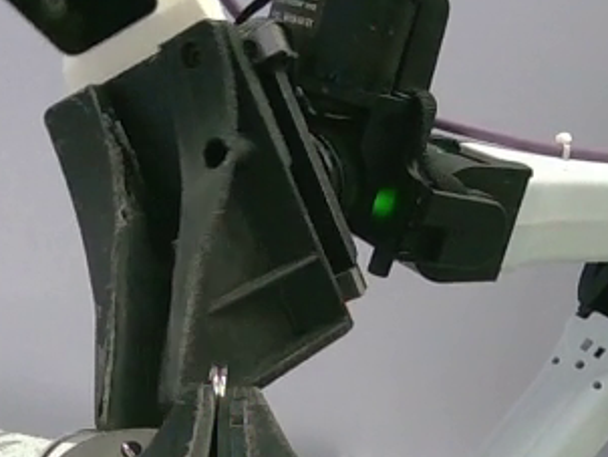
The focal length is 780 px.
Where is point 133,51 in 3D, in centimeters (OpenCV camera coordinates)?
(-5.6, -5.8, 25.8)

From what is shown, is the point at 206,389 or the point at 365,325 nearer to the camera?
the point at 206,389

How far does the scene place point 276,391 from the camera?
2.801 feet

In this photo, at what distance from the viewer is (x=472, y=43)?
734 mm

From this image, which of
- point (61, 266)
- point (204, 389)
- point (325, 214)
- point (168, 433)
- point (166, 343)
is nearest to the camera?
point (168, 433)

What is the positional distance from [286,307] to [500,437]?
13.80 inches

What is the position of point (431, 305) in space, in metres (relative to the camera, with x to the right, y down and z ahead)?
(0.130, 0.080, 0.819)

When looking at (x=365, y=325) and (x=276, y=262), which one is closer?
(x=276, y=262)

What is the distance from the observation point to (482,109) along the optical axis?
75.2cm

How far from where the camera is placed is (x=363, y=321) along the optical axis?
82.6cm

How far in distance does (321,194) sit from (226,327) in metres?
0.060

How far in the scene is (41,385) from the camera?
85.1 cm

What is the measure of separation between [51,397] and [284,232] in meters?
0.712

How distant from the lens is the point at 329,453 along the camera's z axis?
87.4cm

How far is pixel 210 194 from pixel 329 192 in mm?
54

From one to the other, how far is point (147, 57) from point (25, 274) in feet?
2.089

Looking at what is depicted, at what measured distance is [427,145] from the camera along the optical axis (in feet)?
1.187

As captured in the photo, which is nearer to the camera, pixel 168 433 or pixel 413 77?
pixel 168 433

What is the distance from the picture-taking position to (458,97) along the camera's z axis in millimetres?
749

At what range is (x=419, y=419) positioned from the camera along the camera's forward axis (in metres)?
0.860

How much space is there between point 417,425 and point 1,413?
1.559 feet

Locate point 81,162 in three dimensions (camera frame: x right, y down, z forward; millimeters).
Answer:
(-68, -20, 236)

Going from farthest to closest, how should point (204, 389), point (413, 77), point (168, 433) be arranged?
point (413, 77), point (204, 389), point (168, 433)
